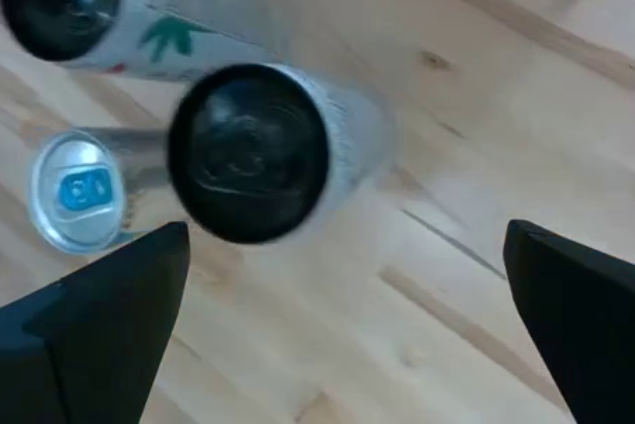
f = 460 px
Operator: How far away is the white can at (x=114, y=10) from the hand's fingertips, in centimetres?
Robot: 10.9 centimetres
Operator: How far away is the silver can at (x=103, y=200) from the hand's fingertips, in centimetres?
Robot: 11.9 centimetres
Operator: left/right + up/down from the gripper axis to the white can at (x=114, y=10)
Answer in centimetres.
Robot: left by 7.4 centimetres; up by 5.2 centimetres
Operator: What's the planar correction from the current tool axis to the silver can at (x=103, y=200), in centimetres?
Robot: left by 9.4 centimetres; down by 2.1 centimetres
